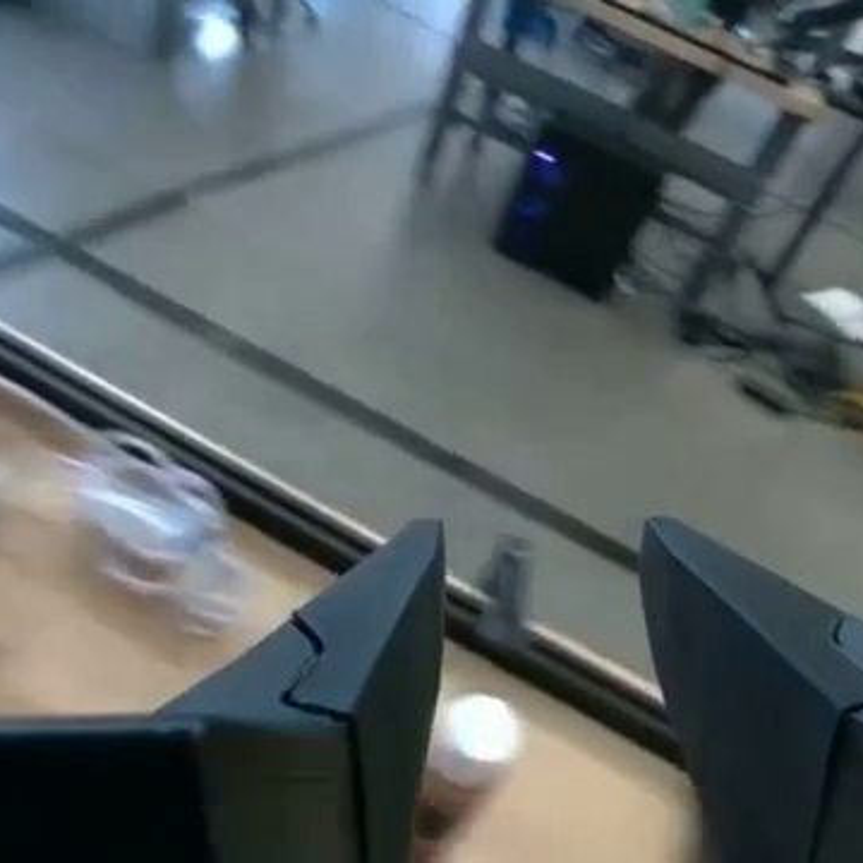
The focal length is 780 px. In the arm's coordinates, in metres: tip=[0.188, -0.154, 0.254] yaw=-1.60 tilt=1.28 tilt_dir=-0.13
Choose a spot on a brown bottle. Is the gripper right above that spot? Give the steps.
Brown bottle: pixel (473, 744)
Where the gripper would land: below the image
Error right in the image ~ 0.041 m
Error up in the image ~ 0.075 m
Image right, in the arm's axes = (cos(yaw), sin(yaw)) = (cos(-1.60), sin(-1.60)) = (-0.029, -1.000)
Image up, in the arm's axes = (-sin(yaw), cos(yaw)) = (1.000, -0.029)
Move = error right * image right + error up * image up = 0.041 * (-0.029, -1.000) + 0.075 * (1.000, -0.029) = (0.074, -0.043) m
Target = tip + move = (0.188, -0.154) + (0.074, -0.043) = (0.262, -0.197) m
Length of the move = sqrt(0.074**2 + (-0.043)**2) = 0.086 m
Lined up (within 0.02 m)? 0.086 >= 0.02, so no
